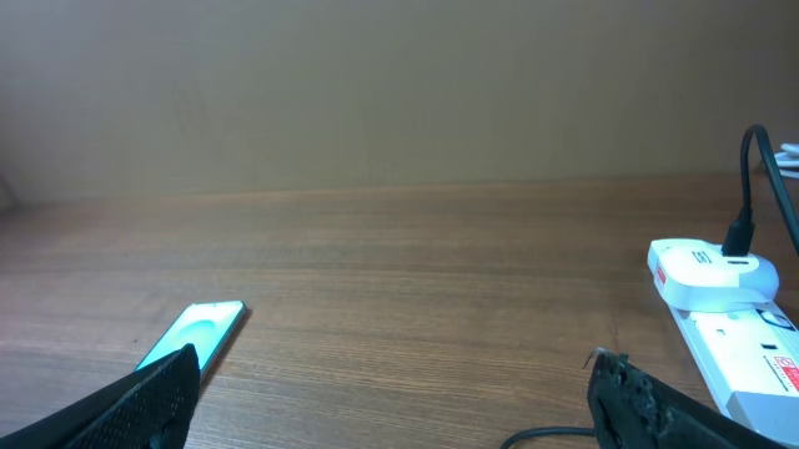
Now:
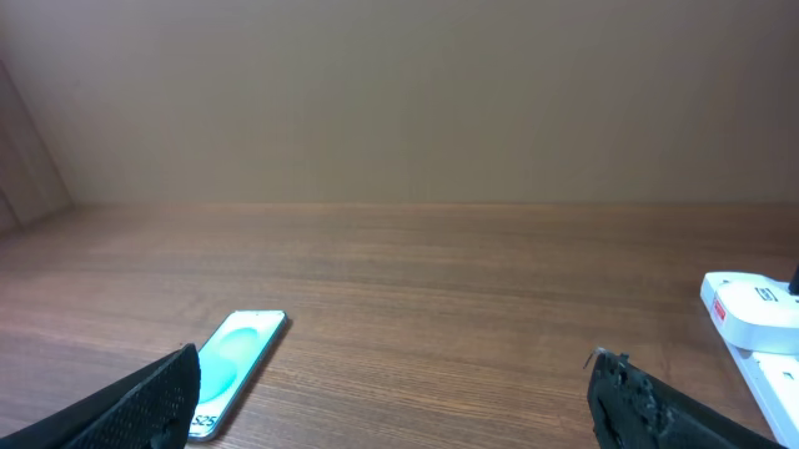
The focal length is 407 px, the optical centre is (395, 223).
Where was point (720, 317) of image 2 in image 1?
[662, 281]
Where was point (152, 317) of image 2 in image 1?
[105, 316]
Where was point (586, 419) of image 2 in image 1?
[539, 387]
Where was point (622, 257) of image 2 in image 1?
[576, 230]
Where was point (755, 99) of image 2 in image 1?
[697, 72]
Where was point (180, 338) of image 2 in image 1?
[134, 335]
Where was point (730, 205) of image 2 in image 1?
[678, 175]
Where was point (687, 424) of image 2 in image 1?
on the gripper
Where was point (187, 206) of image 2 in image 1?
[143, 200]
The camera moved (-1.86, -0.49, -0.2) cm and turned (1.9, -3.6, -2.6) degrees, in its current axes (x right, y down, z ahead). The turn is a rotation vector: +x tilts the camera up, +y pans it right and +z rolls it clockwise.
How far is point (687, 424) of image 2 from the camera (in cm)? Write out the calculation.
In image 1: it moves with the camera, so can't triangulate
Estimated depth ≈ 6.4 cm
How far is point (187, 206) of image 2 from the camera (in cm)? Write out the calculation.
In image 1: (143, 200)
Lens distortion: small
Without the rotation = (143, 200) rotated by (-1.9, 3.6, 2.6) degrees = (178, 204)
Shift in x = 178 − 187 = -9 px, too small to triangulate
Estimated depth ≈ 81.4 cm
